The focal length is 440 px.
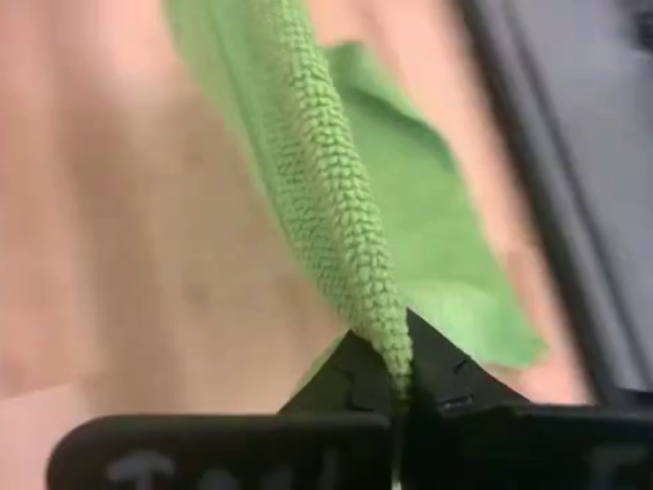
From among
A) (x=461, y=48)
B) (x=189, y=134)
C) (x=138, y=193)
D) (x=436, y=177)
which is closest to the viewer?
(x=138, y=193)

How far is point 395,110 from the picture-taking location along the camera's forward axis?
1.157ft

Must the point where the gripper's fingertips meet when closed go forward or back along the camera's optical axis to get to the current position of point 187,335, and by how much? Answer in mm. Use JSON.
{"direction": "forward", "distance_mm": 148}

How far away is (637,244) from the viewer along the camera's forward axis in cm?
185.0

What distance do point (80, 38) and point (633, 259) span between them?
211.9 cm

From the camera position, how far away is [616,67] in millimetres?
2165

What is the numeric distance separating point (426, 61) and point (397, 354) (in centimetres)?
37.2

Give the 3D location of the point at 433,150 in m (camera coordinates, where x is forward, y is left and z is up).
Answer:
(0.362, -0.088, 0.078)

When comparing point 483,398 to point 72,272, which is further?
point 72,272

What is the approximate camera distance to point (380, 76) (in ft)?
1.17

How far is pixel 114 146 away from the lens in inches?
10.47

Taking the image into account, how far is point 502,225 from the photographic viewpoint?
0.38 m

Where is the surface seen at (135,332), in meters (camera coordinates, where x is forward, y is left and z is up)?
(0.246, 0.106, -0.049)

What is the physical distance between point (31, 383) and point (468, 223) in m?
0.31

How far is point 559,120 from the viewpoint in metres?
1.86

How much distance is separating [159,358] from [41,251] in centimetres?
8.5

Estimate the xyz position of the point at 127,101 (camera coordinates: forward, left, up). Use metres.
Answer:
(0.276, 0.124, 0.089)

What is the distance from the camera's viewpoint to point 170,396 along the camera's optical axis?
0.24m

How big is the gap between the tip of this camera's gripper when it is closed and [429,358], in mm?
34

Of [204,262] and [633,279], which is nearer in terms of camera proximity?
[204,262]

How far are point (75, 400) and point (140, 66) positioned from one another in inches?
8.02

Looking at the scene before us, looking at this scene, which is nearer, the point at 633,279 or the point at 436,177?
the point at 436,177

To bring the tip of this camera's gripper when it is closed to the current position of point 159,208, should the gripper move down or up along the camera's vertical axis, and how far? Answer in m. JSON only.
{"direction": "up", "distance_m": 0.041}

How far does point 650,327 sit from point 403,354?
2139 mm

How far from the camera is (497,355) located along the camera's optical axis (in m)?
0.34

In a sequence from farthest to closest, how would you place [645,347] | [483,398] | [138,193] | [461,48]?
[645,347] → [461,48] → [138,193] → [483,398]

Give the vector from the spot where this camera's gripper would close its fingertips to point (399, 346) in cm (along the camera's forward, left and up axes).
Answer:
(-2.8, 0.0, 0.1)
